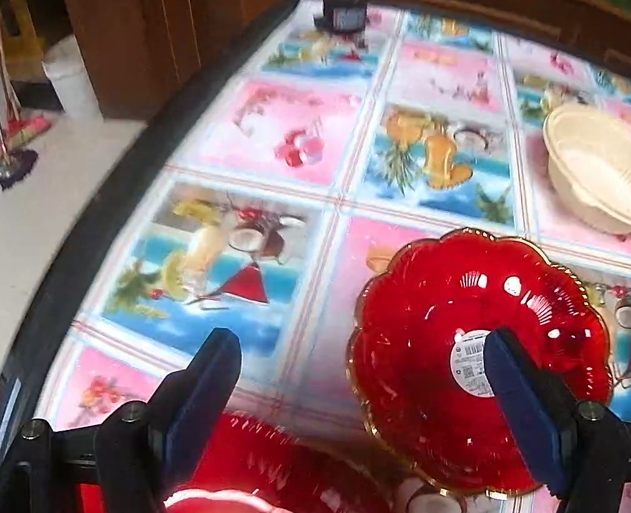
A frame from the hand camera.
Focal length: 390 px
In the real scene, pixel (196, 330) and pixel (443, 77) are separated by 36.0 centimeters, point to point.
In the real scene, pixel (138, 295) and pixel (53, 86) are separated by 192.7 centimeters, point to point.
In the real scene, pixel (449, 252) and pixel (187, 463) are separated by 19.3 centimeters, point to point.
